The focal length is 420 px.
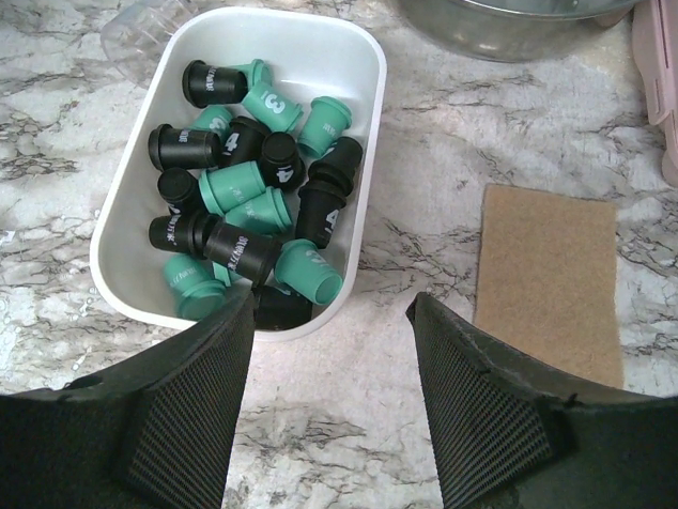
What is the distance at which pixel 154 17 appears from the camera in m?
0.351

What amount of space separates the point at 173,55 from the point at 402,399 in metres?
0.297

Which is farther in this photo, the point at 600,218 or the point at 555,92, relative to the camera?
the point at 555,92

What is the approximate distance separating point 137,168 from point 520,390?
282mm

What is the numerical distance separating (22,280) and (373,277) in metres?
0.264

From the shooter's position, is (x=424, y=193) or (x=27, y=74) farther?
(x=27, y=74)

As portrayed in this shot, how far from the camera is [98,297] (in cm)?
31.0

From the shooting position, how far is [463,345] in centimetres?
9.6

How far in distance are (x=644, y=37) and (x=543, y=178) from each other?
6.11 inches

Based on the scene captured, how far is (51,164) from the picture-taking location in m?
0.349

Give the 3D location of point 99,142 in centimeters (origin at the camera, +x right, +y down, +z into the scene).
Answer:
(-20.4, -9.5, 35.6)

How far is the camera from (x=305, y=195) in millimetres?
304

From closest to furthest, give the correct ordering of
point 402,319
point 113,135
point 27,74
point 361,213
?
point 361,213
point 402,319
point 113,135
point 27,74

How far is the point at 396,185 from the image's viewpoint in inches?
13.39

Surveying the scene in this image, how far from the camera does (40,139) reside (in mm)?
357

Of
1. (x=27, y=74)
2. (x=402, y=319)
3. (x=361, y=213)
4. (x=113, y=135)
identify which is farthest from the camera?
(x=27, y=74)

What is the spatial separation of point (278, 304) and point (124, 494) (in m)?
0.211

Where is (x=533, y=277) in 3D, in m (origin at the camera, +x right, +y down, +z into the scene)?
(0.142, 0.017, 0.304)

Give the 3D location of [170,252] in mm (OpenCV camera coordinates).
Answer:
(-128, -1, 318)

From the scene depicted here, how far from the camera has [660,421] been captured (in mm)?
40

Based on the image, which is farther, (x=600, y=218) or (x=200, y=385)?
(x=600, y=218)

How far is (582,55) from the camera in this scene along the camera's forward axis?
385 mm
